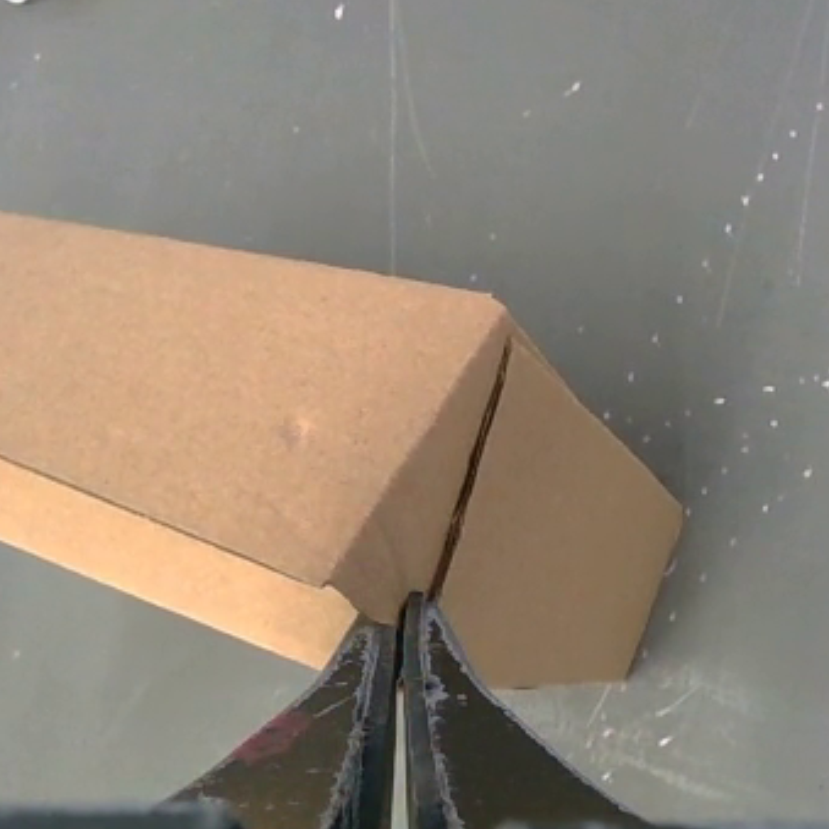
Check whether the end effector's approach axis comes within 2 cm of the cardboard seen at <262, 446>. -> No
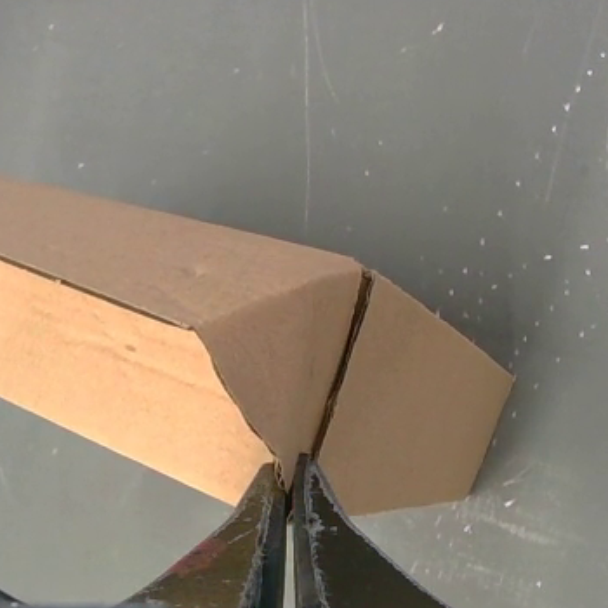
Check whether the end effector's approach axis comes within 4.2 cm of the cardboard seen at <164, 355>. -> Yes
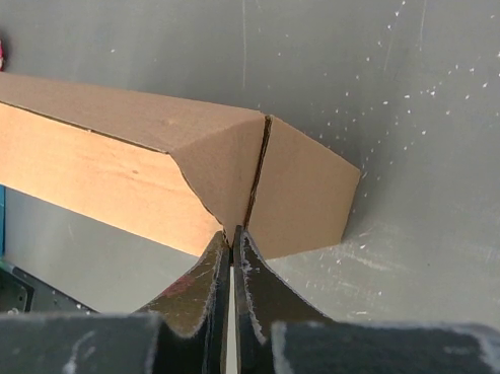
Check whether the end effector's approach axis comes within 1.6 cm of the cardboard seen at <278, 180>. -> No
